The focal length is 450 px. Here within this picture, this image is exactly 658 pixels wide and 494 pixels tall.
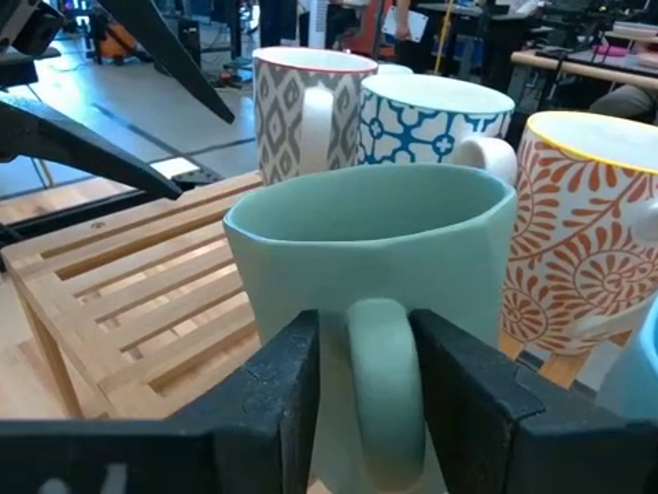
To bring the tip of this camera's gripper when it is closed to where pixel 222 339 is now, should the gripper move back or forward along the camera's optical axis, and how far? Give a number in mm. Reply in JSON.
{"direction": "forward", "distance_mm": 109}

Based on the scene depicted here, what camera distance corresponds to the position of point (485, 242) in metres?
0.104

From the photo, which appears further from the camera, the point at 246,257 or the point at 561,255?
the point at 561,255

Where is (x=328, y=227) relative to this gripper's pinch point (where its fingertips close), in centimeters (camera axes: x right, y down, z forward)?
(-1.1, -2.7, 5.6)

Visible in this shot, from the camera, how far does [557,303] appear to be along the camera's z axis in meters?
0.209

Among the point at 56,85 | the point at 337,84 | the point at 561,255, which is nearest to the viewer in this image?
the point at 561,255

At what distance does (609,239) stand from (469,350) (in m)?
0.136

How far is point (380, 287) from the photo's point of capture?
99 millimetres

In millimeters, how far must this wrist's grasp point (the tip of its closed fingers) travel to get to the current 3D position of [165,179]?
114

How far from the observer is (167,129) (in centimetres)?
319.9

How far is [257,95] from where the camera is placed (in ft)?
0.961

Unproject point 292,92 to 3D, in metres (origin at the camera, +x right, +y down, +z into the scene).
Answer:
(-0.022, -0.094, 0.271)

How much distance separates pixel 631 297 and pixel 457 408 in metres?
0.161

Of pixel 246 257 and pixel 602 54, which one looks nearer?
pixel 246 257

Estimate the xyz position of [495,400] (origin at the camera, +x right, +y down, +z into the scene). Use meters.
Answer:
(0.025, 0.023, 0.065)

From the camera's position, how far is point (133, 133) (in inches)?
120.34

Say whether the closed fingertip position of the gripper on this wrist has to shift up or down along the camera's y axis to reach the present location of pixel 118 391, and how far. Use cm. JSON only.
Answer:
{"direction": "down", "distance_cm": 4.3}

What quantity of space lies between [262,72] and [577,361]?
0.245 metres

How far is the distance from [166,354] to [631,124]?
25.8 centimetres

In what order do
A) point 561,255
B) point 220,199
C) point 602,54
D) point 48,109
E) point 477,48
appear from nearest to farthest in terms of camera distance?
point 48,109 < point 561,255 < point 220,199 < point 602,54 < point 477,48

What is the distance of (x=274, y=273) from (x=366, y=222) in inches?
2.64

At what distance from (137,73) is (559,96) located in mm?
3845

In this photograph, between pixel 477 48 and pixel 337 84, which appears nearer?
pixel 337 84

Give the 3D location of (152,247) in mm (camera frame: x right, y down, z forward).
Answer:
(-113, 0, 282)

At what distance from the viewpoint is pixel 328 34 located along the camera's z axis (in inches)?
159.23

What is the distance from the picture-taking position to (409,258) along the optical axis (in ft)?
0.316

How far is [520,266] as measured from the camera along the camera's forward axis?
21.5 centimetres
